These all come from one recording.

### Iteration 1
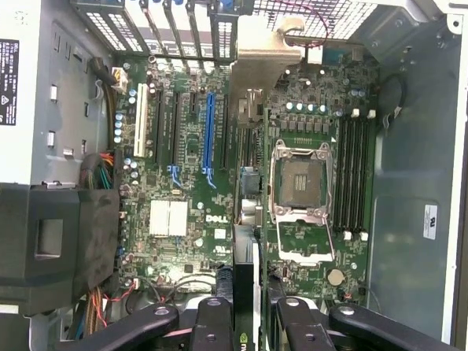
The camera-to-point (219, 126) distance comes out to 379 mm.
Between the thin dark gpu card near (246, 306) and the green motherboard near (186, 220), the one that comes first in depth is the thin dark gpu card.
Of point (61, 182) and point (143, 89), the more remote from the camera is point (143, 89).

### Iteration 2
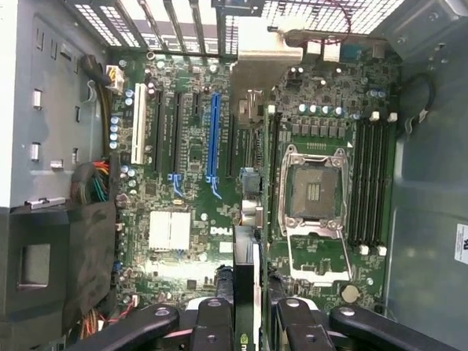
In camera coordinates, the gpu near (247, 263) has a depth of 133 mm.

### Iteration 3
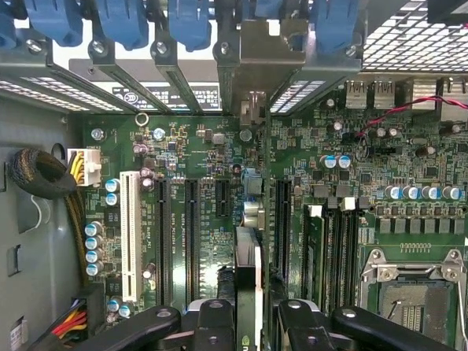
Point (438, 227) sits 212 mm from the camera.

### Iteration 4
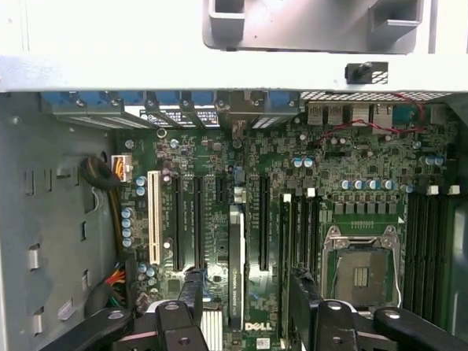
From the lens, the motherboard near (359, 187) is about 287 mm away.
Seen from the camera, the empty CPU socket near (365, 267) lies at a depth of 299 mm.
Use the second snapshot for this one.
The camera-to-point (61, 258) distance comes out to 224 mm.
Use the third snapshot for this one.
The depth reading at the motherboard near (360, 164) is 212 mm.
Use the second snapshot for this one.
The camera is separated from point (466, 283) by 235 mm.
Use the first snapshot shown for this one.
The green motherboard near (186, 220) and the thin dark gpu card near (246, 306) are 252 mm apart.
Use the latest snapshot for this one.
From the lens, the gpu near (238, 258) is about 226 mm away.
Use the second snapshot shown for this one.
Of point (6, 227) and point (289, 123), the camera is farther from point (289, 123).
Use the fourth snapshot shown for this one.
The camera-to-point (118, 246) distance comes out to 296 mm.
